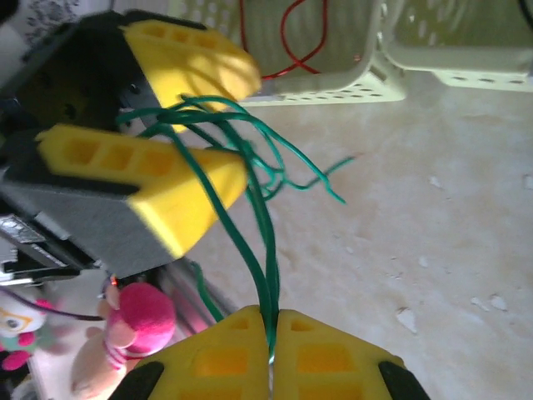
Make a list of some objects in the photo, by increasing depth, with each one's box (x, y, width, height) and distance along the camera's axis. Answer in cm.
- white plastic basket: [382, 0, 151, 92], 20.5 cm
- white plastic basket: [169, 0, 237, 105], 25.9 cm
- red wire: [240, 0, 88, 79], 27.4 cm
- pink plush toy: [71, 282, 105, 117], 35.9 cm

